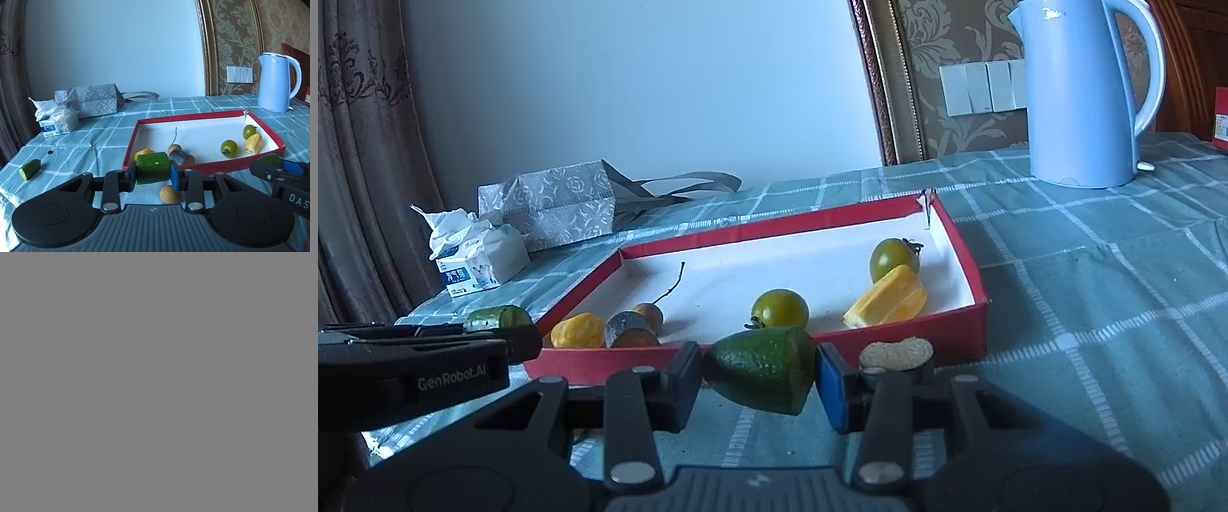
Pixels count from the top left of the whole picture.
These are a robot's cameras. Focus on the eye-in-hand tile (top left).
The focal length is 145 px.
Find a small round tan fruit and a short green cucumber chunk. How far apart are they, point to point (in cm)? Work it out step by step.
Small round tan fruit: at (169, 194), depth ≈ 17.6 cm
Short green cucumber chunk: at (152, 167), depth ≈ 13.0 cm
Difference across the image ≈ 5.5 cm
Depth difference = 17.6 - 13.0 = 4.6 cm
Distance = sqrt(difference across the image^2 + depth difference^2) = sqrt(5.5^2 + 4.6^2) = 7.2 cm
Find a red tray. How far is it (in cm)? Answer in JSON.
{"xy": [212, 114], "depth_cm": 37.1}
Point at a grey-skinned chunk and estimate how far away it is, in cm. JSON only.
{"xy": [181, 157], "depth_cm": 22.7}
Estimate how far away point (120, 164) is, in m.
0.283
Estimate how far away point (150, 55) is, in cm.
71.2
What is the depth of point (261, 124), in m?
0.289
